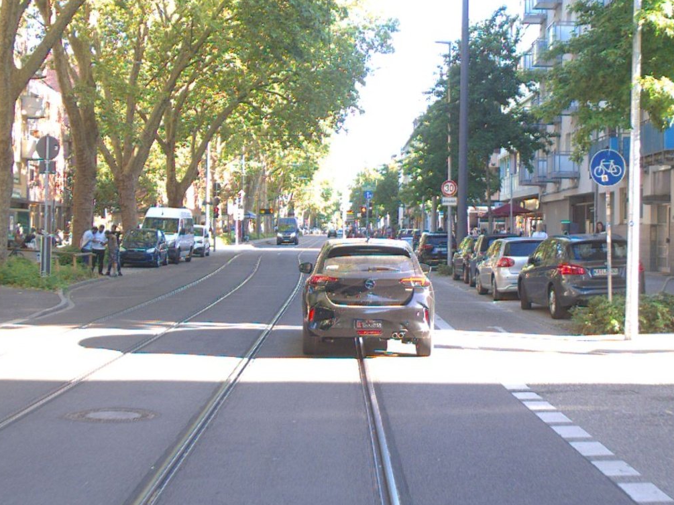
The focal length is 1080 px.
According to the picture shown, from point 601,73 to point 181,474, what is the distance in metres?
12.2

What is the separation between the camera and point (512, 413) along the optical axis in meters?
9.52

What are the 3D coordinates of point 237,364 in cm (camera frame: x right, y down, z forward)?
(-117, 127, 1289)

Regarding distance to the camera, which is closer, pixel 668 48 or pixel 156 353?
pixel 156 353

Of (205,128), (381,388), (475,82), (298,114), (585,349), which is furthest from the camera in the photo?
(205,128)

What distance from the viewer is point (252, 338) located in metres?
16.0

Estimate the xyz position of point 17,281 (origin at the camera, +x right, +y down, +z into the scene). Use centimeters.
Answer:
(-842, 72, 2889)

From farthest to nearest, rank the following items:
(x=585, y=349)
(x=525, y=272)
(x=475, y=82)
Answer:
(x=475, y=82), (x=525, y=272), (x=585, y=349)

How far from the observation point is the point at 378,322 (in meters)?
13.1

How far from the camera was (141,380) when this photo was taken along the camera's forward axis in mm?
11552

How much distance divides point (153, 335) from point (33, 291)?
1062cm

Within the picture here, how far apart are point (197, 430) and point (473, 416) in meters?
2.37

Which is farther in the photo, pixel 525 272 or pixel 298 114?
pixel 298 114

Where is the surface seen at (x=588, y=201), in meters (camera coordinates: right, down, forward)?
(11.36, -2.21, 48.48)

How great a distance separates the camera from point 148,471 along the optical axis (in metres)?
7.19

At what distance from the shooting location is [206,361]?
13.2 m

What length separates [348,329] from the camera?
13119 mm

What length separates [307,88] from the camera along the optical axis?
213ft

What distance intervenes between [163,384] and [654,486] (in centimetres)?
588

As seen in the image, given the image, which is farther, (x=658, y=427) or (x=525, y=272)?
(x=525, y=272)

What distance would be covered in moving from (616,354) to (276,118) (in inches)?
2474

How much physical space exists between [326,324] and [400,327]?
2.94ft

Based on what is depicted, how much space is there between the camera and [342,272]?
13.2m
